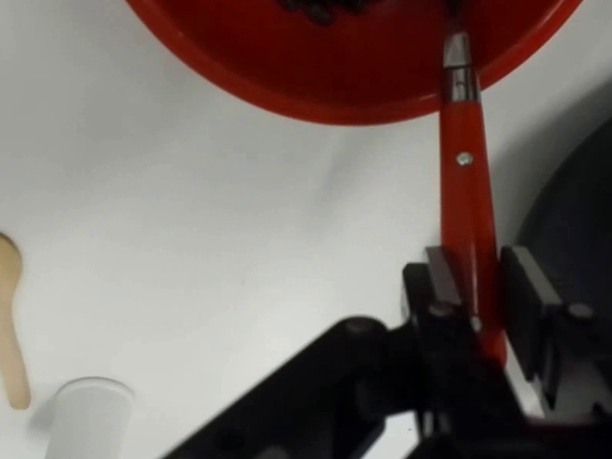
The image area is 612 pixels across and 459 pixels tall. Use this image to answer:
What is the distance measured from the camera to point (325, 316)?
323 mm

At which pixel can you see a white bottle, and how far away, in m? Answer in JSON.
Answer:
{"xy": [87, 430], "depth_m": 0.324}

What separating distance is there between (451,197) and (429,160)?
106 mm

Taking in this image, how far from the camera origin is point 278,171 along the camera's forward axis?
26.5 centimetres

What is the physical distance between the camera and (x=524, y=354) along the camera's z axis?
0.142m

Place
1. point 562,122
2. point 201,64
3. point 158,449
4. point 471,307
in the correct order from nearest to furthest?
point 471,307 < point 201,64 < point 562,122 < point 158,449

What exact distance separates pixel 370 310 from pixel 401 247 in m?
0.047

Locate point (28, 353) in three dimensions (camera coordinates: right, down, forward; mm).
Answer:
(-144, 65, 318)

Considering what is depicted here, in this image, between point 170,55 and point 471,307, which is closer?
point 471,307

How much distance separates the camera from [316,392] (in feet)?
0.335

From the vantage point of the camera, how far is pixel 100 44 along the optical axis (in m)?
0.226

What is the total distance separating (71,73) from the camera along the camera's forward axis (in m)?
0.232

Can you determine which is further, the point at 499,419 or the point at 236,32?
the point at 236,32

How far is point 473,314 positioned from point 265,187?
14.0cm

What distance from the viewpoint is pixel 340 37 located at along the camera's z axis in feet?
0.712

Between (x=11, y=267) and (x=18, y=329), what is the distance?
0.137 ft

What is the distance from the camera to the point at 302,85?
19.9 centimetres

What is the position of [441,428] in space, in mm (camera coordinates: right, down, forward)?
(23, 34, 94)
